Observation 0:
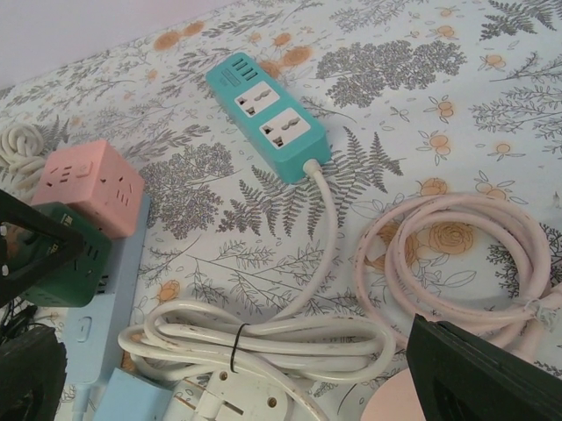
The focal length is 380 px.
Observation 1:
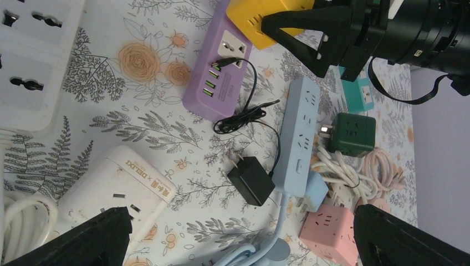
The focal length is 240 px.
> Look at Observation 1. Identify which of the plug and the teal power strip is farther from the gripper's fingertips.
The teal power strip
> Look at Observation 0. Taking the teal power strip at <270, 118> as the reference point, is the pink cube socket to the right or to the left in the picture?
Left
